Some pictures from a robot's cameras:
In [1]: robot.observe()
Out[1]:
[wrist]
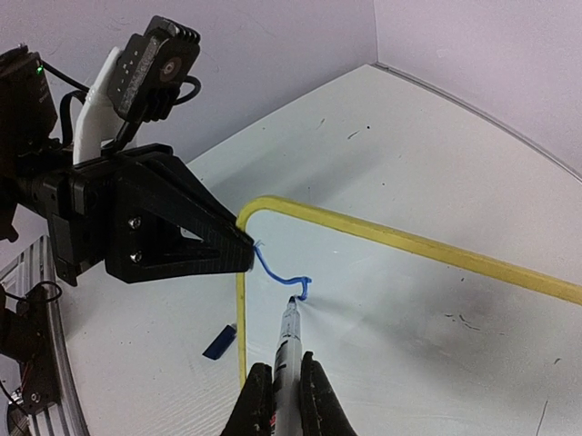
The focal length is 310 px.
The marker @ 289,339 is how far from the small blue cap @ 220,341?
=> It comes to 0.218 m.
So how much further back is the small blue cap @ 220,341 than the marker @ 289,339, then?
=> Looks like 0.190 m.
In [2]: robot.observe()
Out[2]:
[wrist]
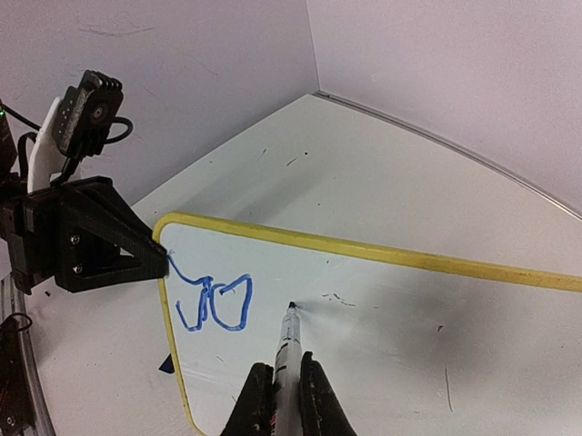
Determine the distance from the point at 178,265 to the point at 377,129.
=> ~0.458 m
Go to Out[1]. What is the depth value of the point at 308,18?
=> Maybe 0.471 m.
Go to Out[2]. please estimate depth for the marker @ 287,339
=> 0.114 m, roughly.
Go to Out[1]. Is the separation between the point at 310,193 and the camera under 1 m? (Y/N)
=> Y
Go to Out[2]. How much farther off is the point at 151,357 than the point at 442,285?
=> By about 0.197 m.
